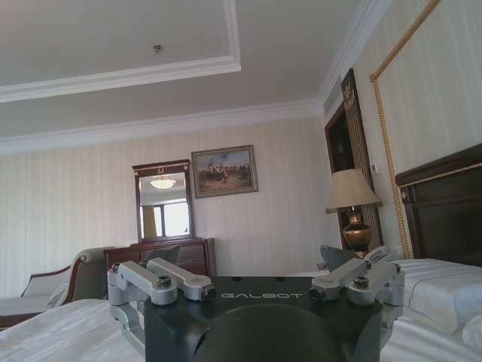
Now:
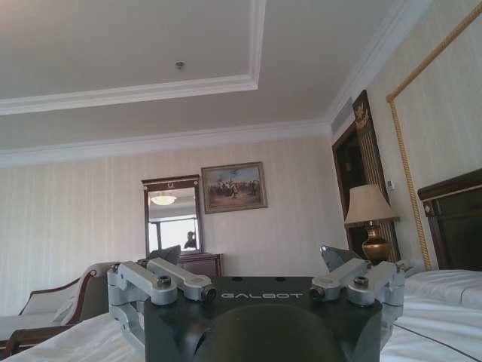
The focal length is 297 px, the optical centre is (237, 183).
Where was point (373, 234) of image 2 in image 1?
[354, 219]
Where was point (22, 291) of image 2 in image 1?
[23, 274]
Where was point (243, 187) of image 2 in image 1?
[233, 171]
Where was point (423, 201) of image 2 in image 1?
[400, 187]
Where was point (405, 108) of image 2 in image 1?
[387, 88]
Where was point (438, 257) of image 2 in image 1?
[413, 244]
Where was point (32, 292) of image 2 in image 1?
[31, 276]
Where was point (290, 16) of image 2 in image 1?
out of view
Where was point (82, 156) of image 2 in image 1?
[74, 143]
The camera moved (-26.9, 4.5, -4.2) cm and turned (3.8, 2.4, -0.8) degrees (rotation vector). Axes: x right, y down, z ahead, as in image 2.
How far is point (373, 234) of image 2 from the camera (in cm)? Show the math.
In image 1: (354, 219)
Lens distortion: small
Without the rotation = (354, 219) rotated by (-3.8, -2.4, 0.8) degrees = (340, 240)
Disparity in x = 340 − 373 = -33 px
Pixels from centre = 340 − 237 = 103 px
Depth = (focal length × move right − pixels from centre × move ahead) / disparity = (297 × (-26.9) − 103 × (-4.2)) / (-33) = (-7989.3 − (-432.6)) / (-33) = -7556.7 / (-33) = 229.0 cm
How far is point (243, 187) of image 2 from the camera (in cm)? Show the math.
In image 1: (233, 171)
Lens distortion: small
Without the rotation = (233, 171) rotated by (-3.8, -2.4, 0.8) degrees = (221, 191)
Disparity in x = 221 − 243 = -22 px
Pixels from centre = 221 − 237 = -16 px
Depth = (focal length × move right − pixels from centre × move ahead) / disparity = (297 × (-26.9) − (-16) × (-4.2)) / (-22) = (-7989.3 − 67.2) / (-22) = -8056.5 / (-22) = 366.2 cm
